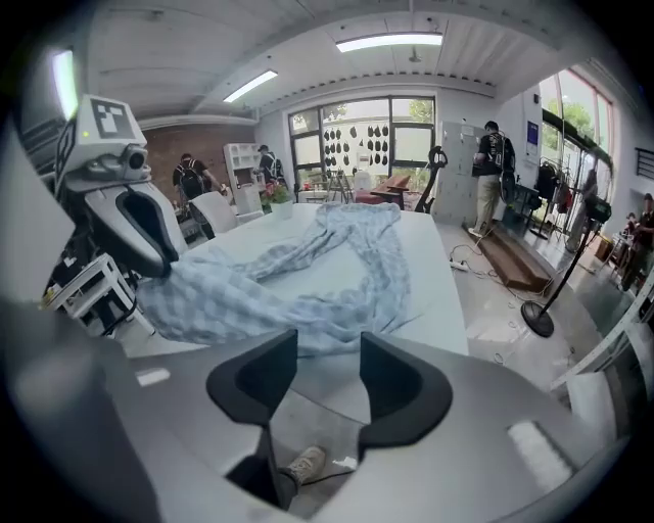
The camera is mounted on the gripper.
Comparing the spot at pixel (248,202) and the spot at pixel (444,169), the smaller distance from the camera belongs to the spot at pixel (444,169).
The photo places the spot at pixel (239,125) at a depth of 299 centimeters.
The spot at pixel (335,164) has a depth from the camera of 357 centimeters.
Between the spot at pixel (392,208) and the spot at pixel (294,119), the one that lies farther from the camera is the spot at pixel (294,119).
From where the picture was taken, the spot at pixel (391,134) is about 269 centimeters away.
